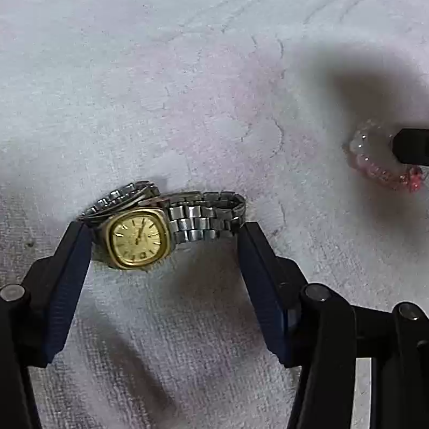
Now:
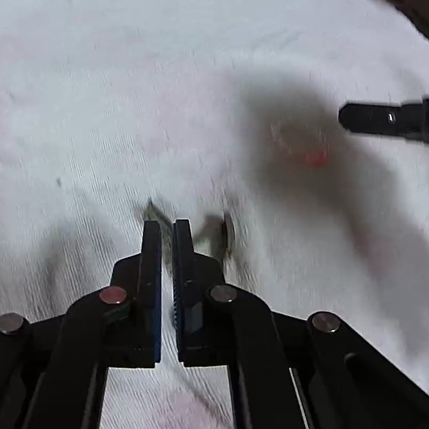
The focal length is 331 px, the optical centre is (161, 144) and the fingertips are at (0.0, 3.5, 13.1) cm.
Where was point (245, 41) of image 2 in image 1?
[293, 10]
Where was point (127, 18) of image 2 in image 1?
out of view
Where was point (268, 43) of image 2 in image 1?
[323, 12]
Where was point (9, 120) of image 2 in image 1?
out of view
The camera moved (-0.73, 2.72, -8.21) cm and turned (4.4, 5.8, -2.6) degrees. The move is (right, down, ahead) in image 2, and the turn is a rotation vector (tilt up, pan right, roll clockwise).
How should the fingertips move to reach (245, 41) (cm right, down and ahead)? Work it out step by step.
Match in image 1: (293, 10)
Lens distortion: too large to triangulate
Depth by eye ≈ 30.1 cm
Right of the camera ≈ 8.1 cm
Down from the camera ≈ -10.0 cm
Offset = (right, down, depth) - fingertips = (8.1, -10.0, 30.1) - (0.0, 3.5, 13.1) = (8.1, -13.5, 17.0) cm
Is that point where the fingertips would close? no
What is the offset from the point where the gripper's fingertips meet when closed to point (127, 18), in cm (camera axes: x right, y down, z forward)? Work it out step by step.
Match in image 1: out of view, so can't triangulate
Depth by eye ≈ 30.9 cm
Right of the camera ≈ -3.4 cm
Down from the camera ≈ -12.5 cm
Offset = (right, down, depth) - fingertips = (-3.4, -12.5, 30.9) - (0.0, 3.5, 13.1) = (-3.4, -16.0, 17.8) cm
Is that point where the fingertips would close? no
